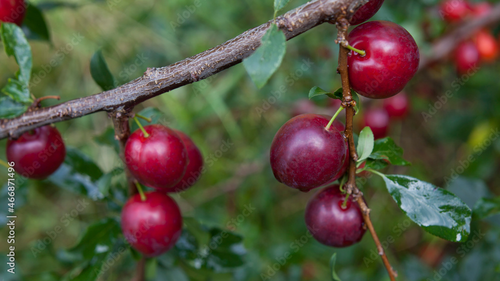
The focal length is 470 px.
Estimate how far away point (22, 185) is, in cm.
28.8
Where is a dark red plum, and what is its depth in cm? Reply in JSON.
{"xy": [381, 58], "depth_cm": 17.0}
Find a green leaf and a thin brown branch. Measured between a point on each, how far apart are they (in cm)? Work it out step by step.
Green leaf: at (430, 207), depth ≈ 19.5 cm
Thin brown branch: at (122, 140), depth ≈ 22.0 cm
Offset in the image plane ≈ 13.9 cm
Depth offset = 22.0 − 19.5 = 2.5 cm
Straight-line distance = √(offset in the image plane² + depth offset²) = √(13.9² + 2.5²) = 14.1 cm
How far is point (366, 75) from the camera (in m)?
0.172
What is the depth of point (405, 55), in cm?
17.4
